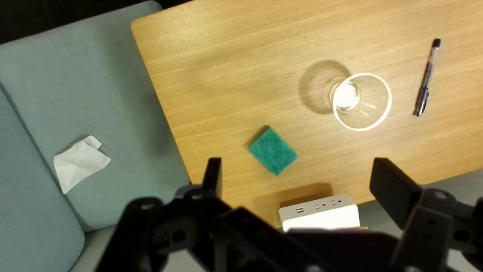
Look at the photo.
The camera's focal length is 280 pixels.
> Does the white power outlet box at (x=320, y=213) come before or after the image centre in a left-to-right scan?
after
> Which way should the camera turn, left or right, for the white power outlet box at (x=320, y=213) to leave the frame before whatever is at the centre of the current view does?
left
